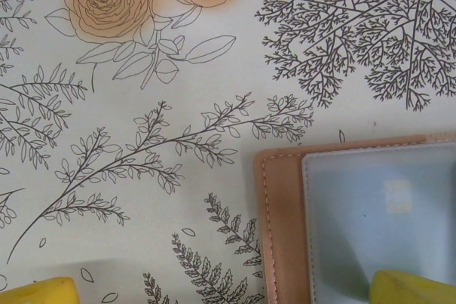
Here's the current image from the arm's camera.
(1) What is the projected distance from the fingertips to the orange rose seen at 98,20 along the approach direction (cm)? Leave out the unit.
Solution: 6.6
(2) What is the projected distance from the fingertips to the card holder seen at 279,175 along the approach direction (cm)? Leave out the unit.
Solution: 2.7
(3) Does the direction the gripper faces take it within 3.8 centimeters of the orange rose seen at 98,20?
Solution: no
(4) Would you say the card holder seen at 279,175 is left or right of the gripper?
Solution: right
